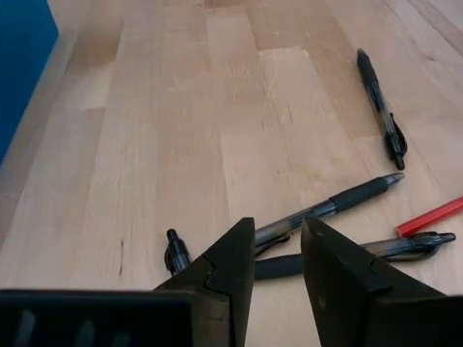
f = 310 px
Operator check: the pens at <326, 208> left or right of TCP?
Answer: The answer is right.
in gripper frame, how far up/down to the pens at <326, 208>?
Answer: Go 28 mm down.
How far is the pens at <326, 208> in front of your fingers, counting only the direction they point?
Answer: That'd be 75 mm.
